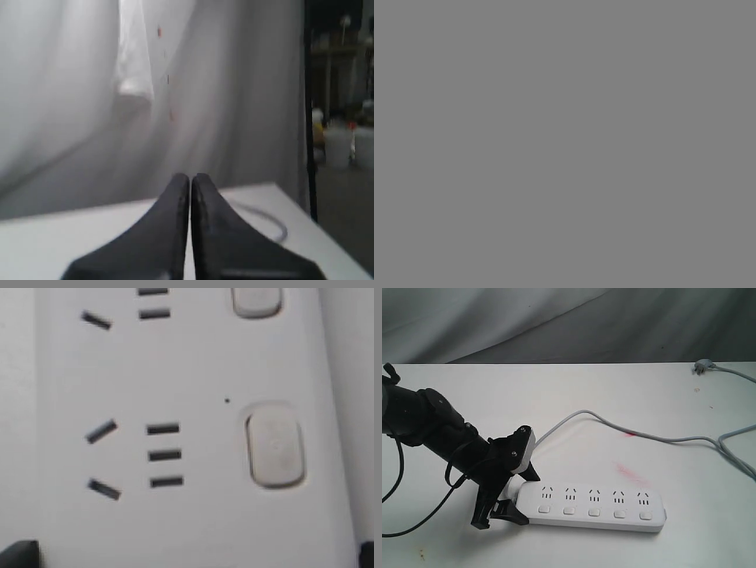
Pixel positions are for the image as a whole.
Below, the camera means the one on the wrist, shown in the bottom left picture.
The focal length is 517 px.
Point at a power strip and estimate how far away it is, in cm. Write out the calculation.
Pixel: (194, 497)
Endpoints: (43, 464), (342, 460)
Span in the image = sqrt((342 - 43)**2 + (464 - 460)**2) = 299 px
True span ~ 6.6 cm
Depth = focal length * true span / span in the image = 517 * 6.6 / 299 = 11.4 cm
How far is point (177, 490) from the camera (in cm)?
11.0
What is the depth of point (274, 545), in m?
0.109
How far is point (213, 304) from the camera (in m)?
0.118
